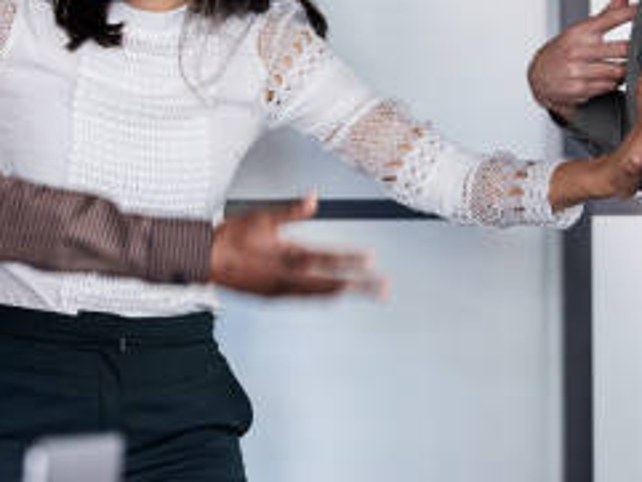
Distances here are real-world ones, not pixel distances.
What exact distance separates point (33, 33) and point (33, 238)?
973mm

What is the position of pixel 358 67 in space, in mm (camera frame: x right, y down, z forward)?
(71, -332, 4146)

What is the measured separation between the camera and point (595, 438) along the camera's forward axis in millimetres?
4151

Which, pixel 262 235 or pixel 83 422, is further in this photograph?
pixel 83 422

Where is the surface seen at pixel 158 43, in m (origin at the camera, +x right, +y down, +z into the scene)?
(-0.27, -0.32, 3.53)

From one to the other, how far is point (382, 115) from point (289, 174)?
505 millimetres

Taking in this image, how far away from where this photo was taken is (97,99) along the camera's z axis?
11.3 ft

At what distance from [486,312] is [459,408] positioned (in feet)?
0.63

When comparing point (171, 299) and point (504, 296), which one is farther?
point (504, 296)

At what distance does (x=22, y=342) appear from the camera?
3410 mm

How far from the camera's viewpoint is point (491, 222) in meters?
3.64

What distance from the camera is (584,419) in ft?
13.6

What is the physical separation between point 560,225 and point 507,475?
2.19 ft

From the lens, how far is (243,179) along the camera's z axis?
162 inches

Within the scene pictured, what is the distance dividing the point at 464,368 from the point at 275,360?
36 centimetres

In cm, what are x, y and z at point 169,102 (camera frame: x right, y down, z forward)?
(-25, -22, 350)

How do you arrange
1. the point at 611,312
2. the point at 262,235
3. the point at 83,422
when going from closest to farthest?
the point at 262,235 → the point at 83,422 → the point at 611,312

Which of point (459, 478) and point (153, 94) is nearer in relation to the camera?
point (153, 94)

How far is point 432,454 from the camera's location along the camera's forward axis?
164 inches

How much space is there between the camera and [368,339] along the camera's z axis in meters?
4.17

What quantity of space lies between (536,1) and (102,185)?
1106 mm

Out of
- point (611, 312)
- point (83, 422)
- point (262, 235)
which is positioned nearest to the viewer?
point (262, 235)

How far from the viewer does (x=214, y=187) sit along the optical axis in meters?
3.52
